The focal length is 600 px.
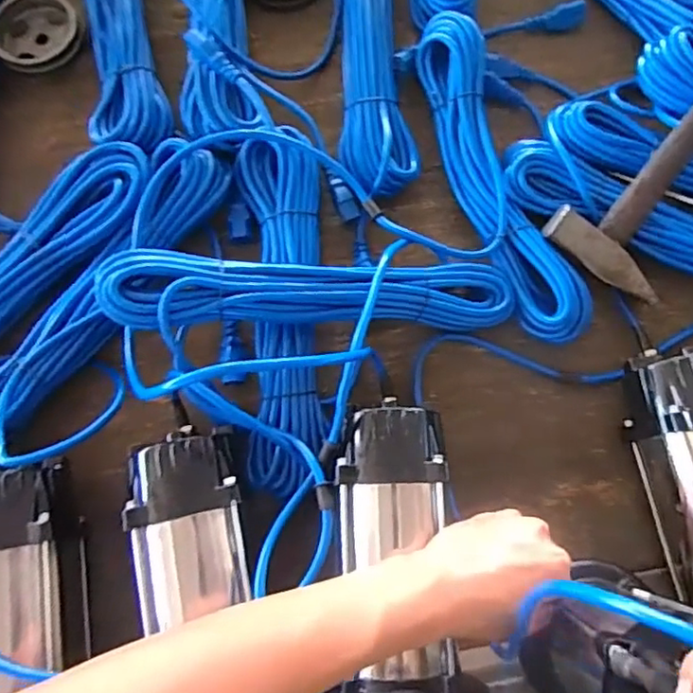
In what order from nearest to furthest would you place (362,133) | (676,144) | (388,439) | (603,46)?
(388,439) → (676,144) → (362,133) → (603,46)

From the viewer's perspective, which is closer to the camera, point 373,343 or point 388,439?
point 388,439

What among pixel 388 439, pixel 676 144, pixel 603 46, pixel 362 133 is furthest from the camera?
pixel 603 46

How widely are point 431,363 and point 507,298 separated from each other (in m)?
0.093

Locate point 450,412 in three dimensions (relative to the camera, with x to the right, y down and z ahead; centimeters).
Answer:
(9.8, 6.1, 56.4)

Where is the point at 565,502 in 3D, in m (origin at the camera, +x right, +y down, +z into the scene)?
(0.196, 0.138, 0.534)

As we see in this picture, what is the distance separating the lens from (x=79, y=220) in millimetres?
573

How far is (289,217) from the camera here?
57.2cm

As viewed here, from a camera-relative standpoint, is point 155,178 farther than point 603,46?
No

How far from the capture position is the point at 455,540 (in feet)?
1.388

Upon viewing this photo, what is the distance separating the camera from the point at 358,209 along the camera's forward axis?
1.941 feet

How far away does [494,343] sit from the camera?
0.570 m

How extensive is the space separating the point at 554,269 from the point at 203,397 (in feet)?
1.074

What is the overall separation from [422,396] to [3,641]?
37.9 cm

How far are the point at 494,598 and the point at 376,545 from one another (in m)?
0.111

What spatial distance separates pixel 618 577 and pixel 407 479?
8.04 inches

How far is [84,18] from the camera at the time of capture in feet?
2.119

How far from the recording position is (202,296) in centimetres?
49.1

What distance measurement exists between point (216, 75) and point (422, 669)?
555 millimetres

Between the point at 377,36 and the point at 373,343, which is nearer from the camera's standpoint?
the point at 373,343

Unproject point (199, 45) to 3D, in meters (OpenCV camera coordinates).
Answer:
(-0.141, -0.289, 0.573)

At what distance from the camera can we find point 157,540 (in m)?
0.468

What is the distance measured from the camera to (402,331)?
1.825 ft
